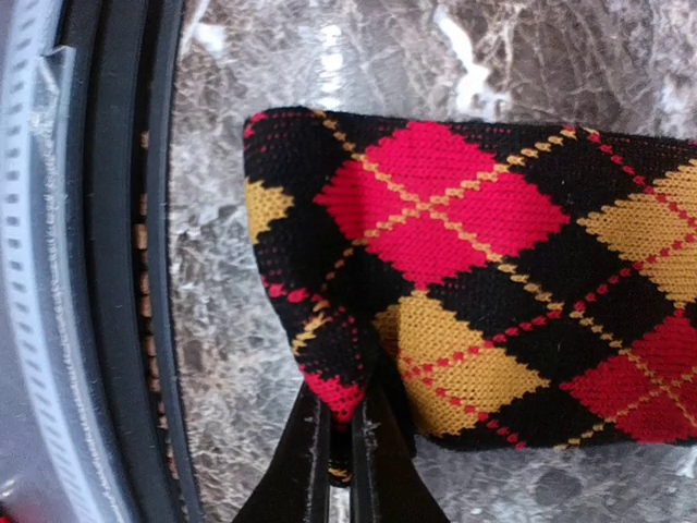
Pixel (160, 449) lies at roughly 133 mm from the camera.
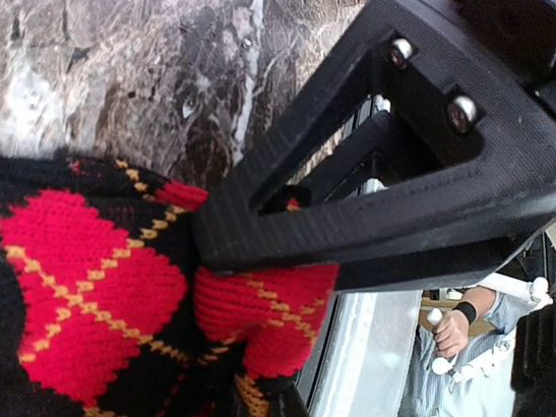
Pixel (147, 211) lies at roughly 68 mm from the camera.
